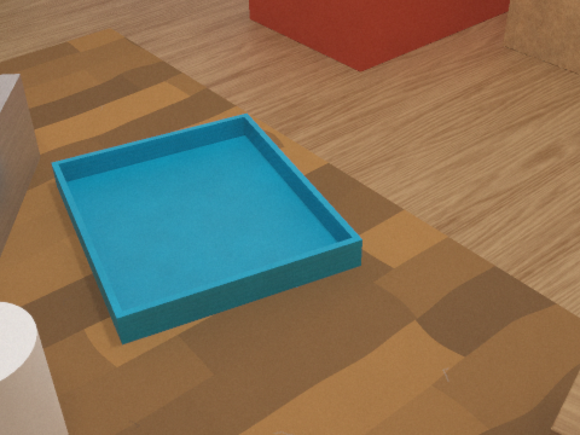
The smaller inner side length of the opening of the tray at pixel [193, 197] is 12.1 centimeters.
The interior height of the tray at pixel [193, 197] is 1.4 centimeters.
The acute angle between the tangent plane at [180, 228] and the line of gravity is 90°.
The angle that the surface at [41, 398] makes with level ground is 90°.
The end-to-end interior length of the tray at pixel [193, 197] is 14.0 centimeters.
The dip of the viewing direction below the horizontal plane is 37°.
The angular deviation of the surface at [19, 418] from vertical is 0°.
